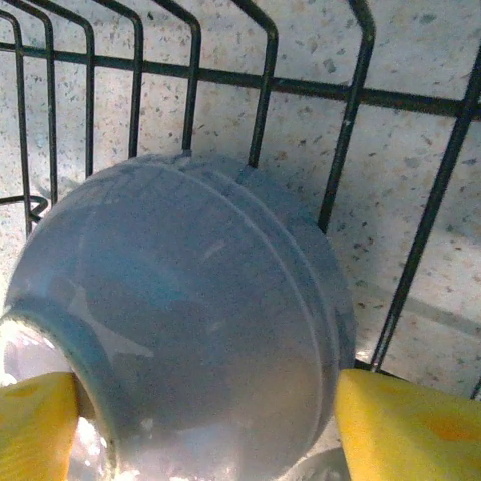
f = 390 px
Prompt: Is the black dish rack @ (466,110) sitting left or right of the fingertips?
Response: right

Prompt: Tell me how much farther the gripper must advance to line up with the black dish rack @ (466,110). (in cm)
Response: about 4.1 cm

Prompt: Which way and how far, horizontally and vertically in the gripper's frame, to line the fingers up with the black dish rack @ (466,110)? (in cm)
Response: right by 6.9 cm; up by 5.8 cm

